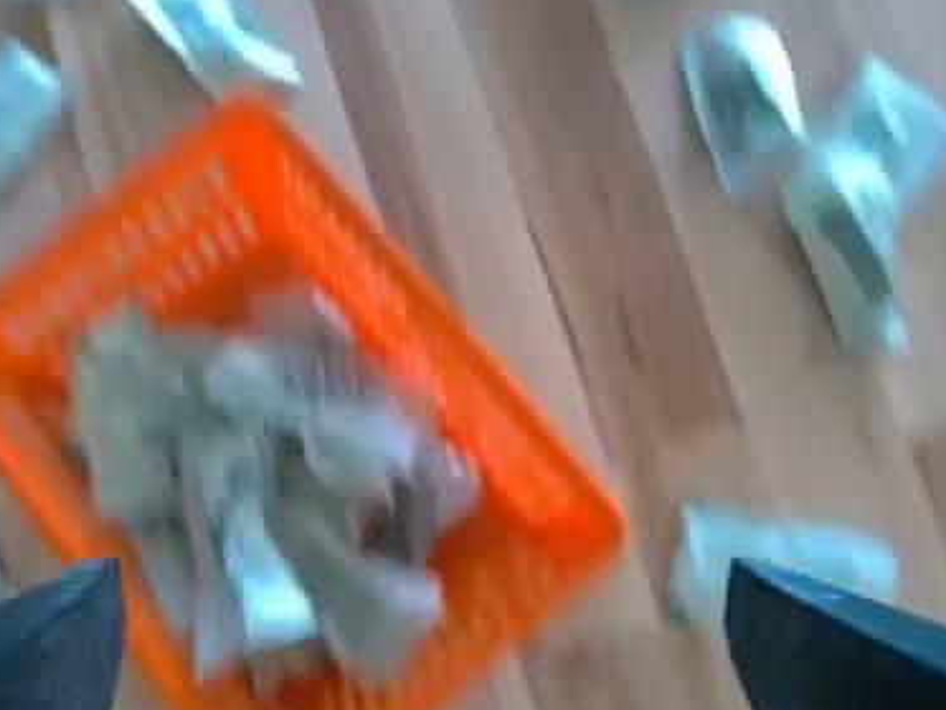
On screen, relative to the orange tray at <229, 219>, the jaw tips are lower.
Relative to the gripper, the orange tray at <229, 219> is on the left.
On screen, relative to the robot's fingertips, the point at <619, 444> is higher.
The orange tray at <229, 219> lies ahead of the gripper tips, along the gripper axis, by 160 mm.
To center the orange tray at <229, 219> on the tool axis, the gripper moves 49 mm left and 33 mm up.
